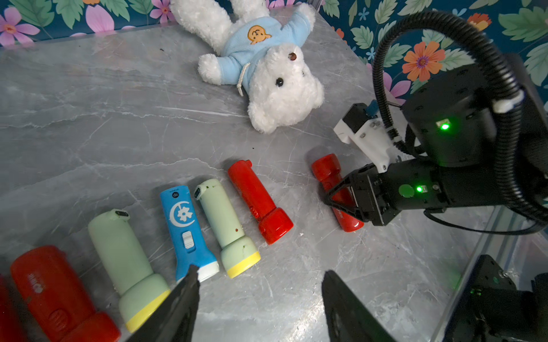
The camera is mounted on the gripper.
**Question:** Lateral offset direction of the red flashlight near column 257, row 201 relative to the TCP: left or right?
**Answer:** Left.

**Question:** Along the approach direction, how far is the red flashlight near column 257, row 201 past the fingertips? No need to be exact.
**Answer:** 16 centimeters.

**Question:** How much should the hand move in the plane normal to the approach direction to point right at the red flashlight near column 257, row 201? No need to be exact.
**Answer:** Left 1 centimeter / down 7 centimeters.

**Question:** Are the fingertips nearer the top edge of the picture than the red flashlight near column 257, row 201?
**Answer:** No.

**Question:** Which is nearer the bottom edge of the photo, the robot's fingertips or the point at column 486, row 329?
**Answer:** The point at column 486, row 329 is nearer the bottom of the photo than the robot's fingertips.

